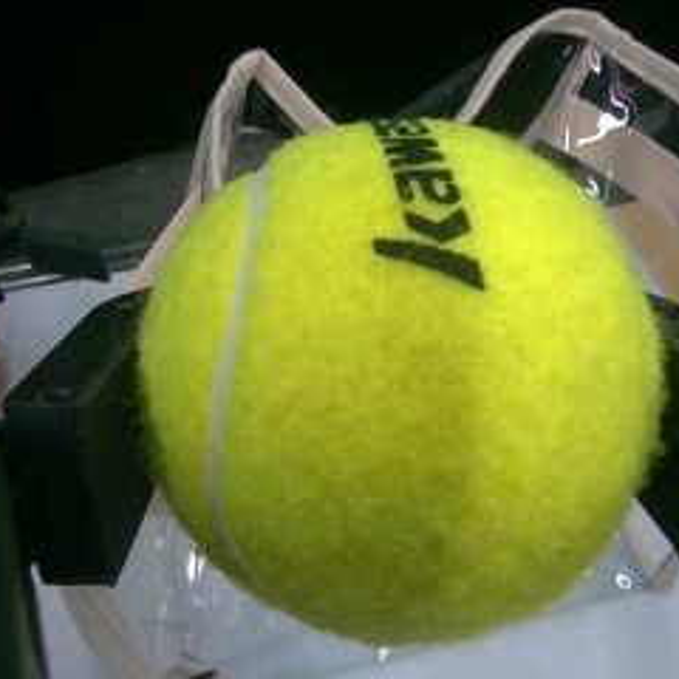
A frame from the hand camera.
<question>From this photo, how wide is the tennis ball?</question>
<answer>roughly 6.5 cm</answer>
<question>i need the depth for the tennis ball</question>
<answer>Its depth is about 6.2 cm.</answer>
